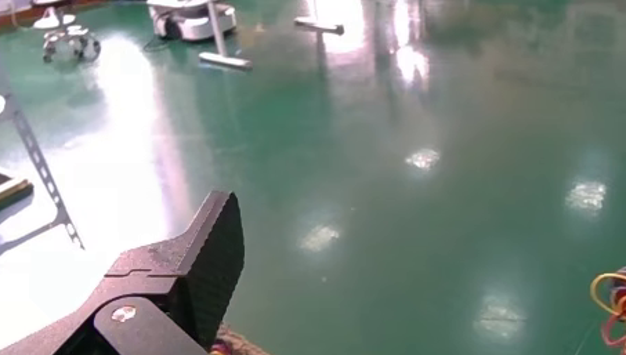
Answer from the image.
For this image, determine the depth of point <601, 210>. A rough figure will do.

85 inches

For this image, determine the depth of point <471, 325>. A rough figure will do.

70 inches

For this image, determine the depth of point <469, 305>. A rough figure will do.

73 inches

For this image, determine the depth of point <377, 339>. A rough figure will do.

71 inches

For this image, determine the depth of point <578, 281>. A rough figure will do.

74 inches

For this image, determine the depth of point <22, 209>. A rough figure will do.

77 inches

